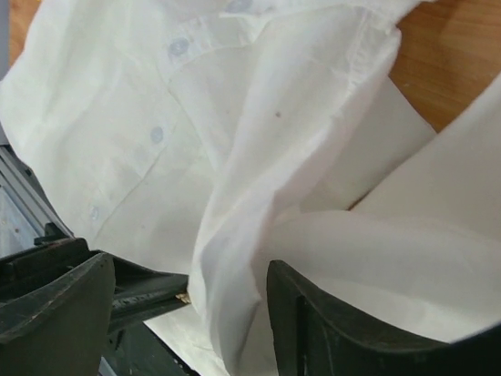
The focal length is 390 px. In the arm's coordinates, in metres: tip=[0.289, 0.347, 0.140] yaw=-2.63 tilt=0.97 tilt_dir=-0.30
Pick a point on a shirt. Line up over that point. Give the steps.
Shirt: at (232, 181)
Where the gripper would land: (209, 256)
Offset right in the picture ~ -0.005 m, ignoring height (the point only appears right of the landing spot because of the viewpoint)
Offset up in the picture ~ 0.027 m
Picture right, in the arm's axes = (cos(yaw), sin(yaw)) = (cos(-2.63), sin(-2.63)) = (-0.872, -0.490)
Picture up, in the arm's axes = (-sin(yaw), cos(yaw)) = (0.490, -0.872)
Move = offset right * picture right + offset up * picture up = -0.005 * (-0.872, -0.490) + 0.027 * (0.490, -0.872) = (0.018, -0.021) m
New position = tip + move = (0.289, 0.347) + (0.018, -0.021) = (0.307, 0.326) m
Length of the move = sqrt(0.018**2 + (-0.021)**2) = 0.028 m
Lined up already (within 0.02 m)? 0.028 >= 0.02, so no
